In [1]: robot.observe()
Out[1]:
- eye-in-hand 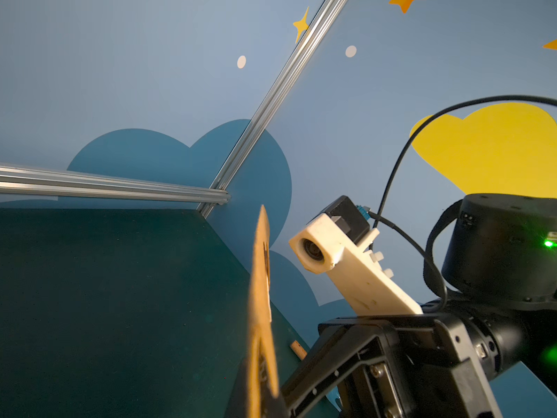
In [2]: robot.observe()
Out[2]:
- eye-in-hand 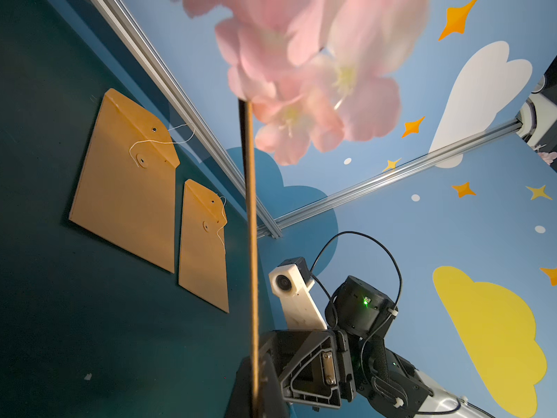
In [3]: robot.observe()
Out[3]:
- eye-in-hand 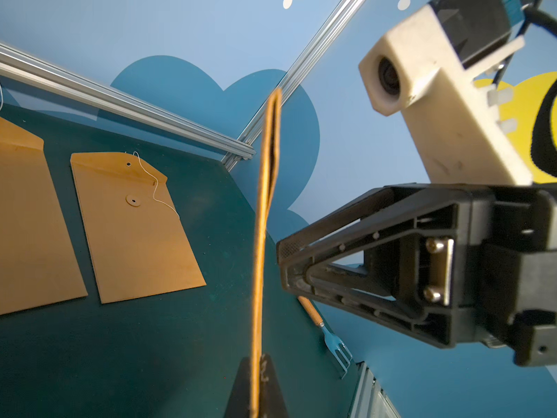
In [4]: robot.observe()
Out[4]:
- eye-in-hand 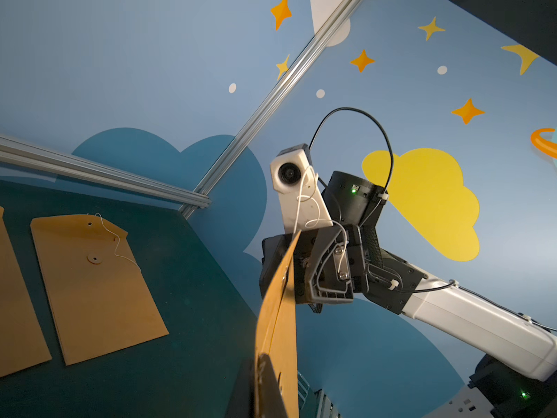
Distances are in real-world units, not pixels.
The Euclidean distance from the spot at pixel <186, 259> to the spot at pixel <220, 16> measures 520 millimeters.
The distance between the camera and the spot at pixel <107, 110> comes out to 442 millimeters.
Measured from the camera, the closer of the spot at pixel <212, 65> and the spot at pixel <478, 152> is the spot at pixel <212, 65>.
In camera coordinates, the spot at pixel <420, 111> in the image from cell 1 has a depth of 564 millimeters.
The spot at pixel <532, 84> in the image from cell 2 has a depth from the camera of 756 millimeters.
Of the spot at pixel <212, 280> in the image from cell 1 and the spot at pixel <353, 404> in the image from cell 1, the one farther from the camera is the spot at pixel <212, 280> in the image from cell 1.
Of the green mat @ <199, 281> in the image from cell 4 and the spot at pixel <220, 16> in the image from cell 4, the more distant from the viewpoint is the green mat @ <199, 281> in the image from cell 4.
